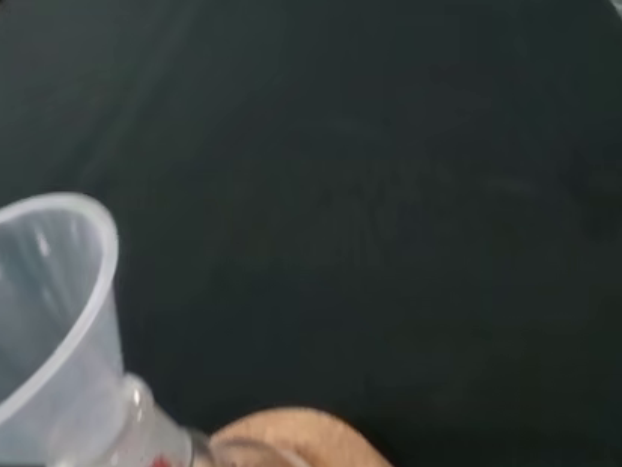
[INFO] farther one between the point at 329,222 and the point at 514,419: The point at 329,222.
[INFO] farther target (the point at 18,57, the point at 351,38): The point at 18,57.
[INFO] distance camera to the point at 567,35: 34 centimeters.
[INFO] farther object (the point at 567,384 | the point at 234,241): The point at 234,241.
